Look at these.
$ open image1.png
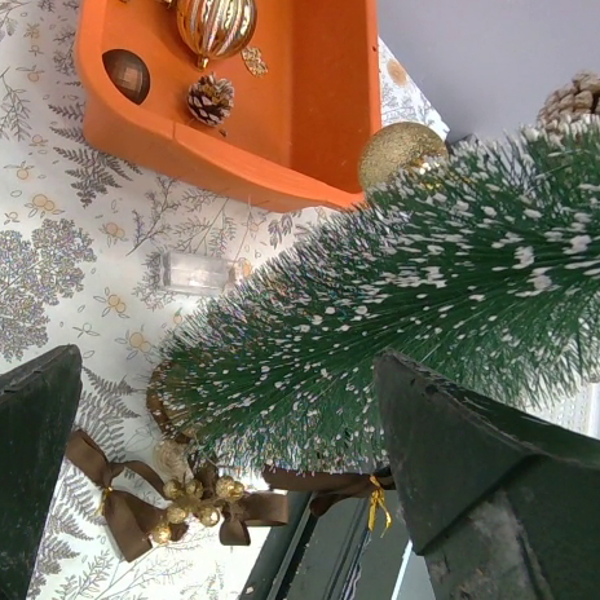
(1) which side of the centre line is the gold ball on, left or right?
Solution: right
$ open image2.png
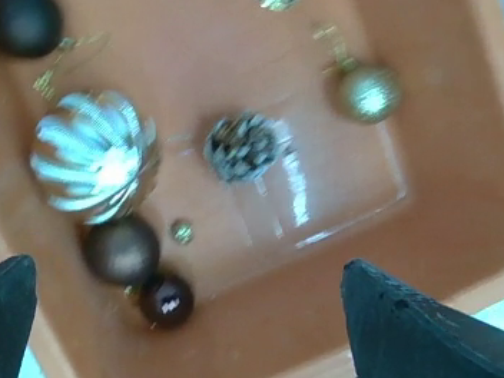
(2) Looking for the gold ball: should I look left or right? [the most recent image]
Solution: right
